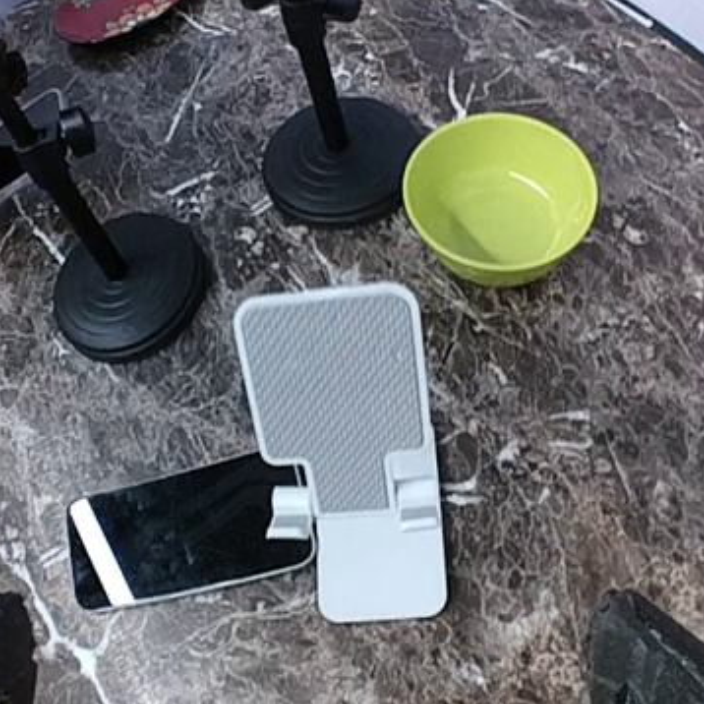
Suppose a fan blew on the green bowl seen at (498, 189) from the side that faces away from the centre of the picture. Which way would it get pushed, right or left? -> left
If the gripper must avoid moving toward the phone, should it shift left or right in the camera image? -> right
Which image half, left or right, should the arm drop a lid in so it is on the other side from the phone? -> right
